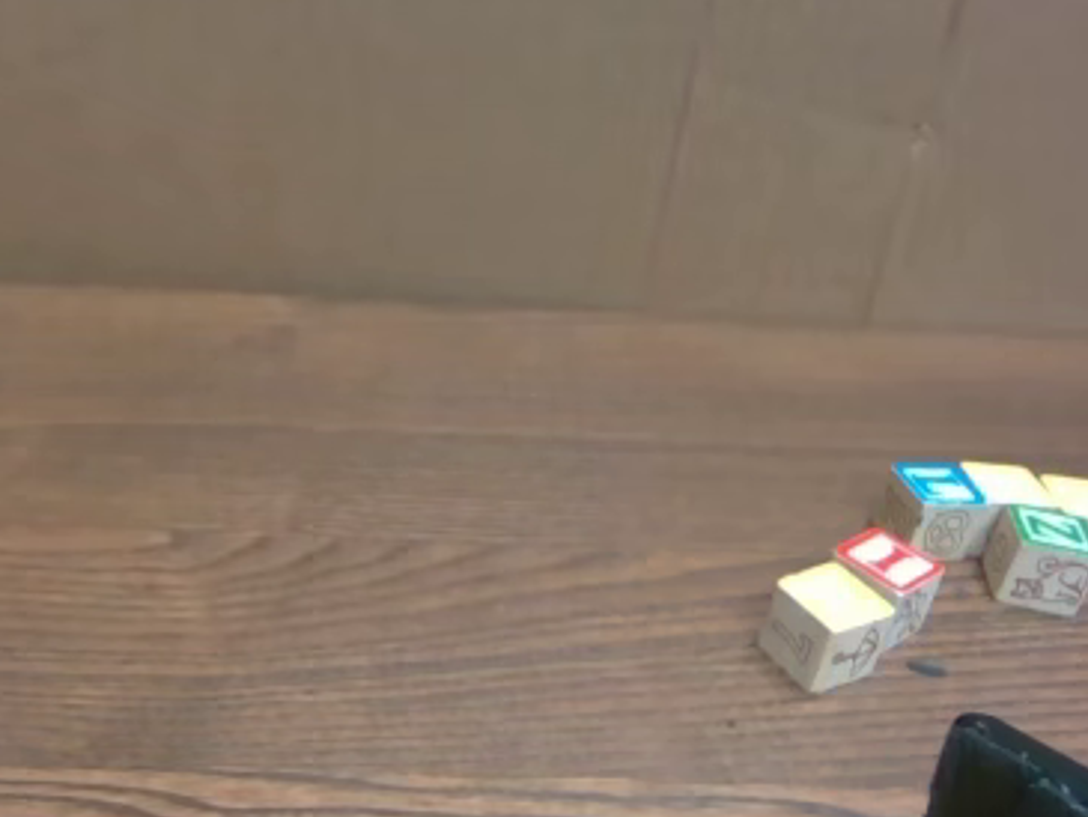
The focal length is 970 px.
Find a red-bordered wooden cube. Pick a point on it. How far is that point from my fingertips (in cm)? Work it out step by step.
Where the fingertips would meet: pixel (402, 765), depth ≈ 9.5 cm
Red-bordered wooden cube: pixel (889, 565), depth ≈ 35.2 cm
Ahead = object depth − fingertip depth = 35.2 − 9.5 = 25.7 cm
Right of the fingertips ≈ 17.6 cm
Down from the fingertips ≈ 1.8 cm
Straight-line distance = √(ahead² + right² + down²) = √(25.7² + 17.6² + 1.8²) = 31.2 cm
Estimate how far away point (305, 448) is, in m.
0.458
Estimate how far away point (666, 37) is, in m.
0.543
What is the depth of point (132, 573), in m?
0.373
